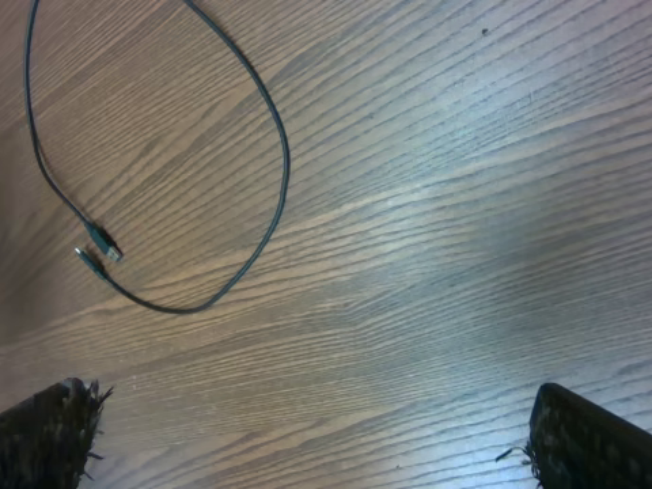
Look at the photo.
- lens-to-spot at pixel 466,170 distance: 30.5 cm
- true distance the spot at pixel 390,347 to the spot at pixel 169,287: 21.5 cm
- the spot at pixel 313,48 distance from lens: 32.9 cm
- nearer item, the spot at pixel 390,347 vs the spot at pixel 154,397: the spot at pixel 390,347
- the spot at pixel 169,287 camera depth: 41.6 cm
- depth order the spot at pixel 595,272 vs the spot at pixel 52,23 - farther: the spot at pixel 52,23
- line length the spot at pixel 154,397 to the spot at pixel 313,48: 36.6 cm
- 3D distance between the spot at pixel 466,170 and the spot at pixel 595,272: 10.6 cm
